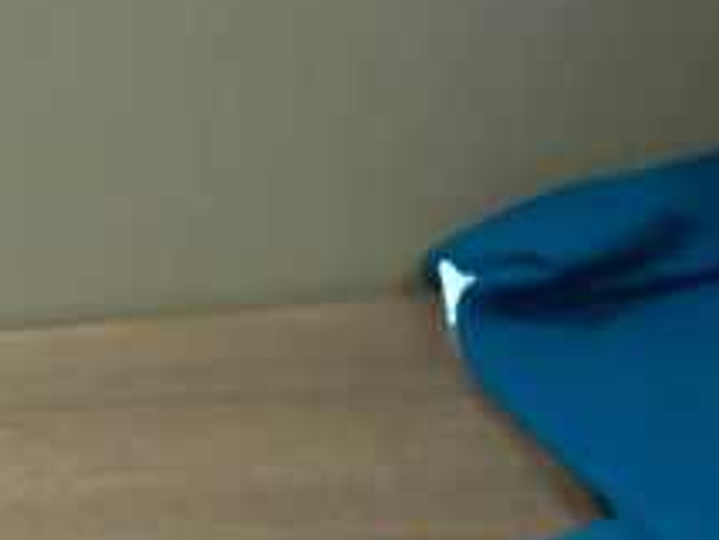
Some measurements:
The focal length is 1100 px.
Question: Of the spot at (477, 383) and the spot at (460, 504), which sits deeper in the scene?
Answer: spot at (477, 383)

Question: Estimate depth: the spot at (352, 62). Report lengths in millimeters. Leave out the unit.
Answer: 585

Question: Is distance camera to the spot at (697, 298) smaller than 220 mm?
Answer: no

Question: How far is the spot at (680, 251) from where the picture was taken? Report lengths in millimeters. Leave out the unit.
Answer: 559

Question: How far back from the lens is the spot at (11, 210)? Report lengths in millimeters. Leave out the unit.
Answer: 581

